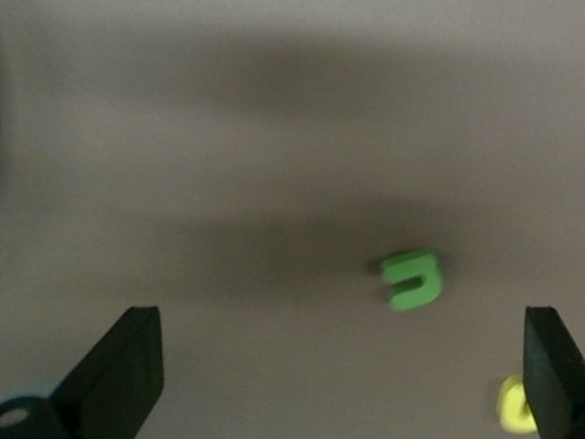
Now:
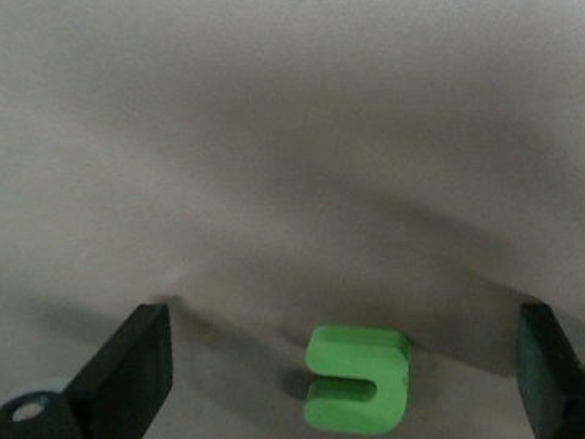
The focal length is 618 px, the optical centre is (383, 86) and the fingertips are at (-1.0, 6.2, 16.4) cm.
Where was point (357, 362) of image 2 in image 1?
[410, 269]
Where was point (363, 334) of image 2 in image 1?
[411, 255]
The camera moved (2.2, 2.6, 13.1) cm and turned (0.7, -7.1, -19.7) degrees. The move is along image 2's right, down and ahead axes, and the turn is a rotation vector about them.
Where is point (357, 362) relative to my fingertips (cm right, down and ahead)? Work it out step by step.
In image 1: (410, 269)
Lens distortion: small
Corrected for the turn = (410, 269) rotated by (-0.7, 7.1, 19.7) degrees = (421, 290)
Disparity in y = 290 - 362 = -72 px
Pixels from centre = 290 - 86 = 204 px
Depth = (focal length * move down - pixels from centre * move ahead) / disparity = (618 * 2.6 - 204 * 13.1) / (-72) = (1606.8 - 2672.4) / (-72) = -1065.6 / (-72) = 14.8 cm
Right of the camera = (x - centre x) * depth / focal length = (357 - 383) * 14.8 / 618 = -0.6 cm
Down from the camera = (y - centre y) * depth / focal length = (362 - 86) * 14.8 / 618 = 6.6 cm
Offset = (right, down, depth) - fingertips = (-0.6, 6.6, 14.8) - (-1.0, 6.2, 16.4) = (0.4, 0.4, -1.6) cm
Would closing now pinch that exact spot? yes
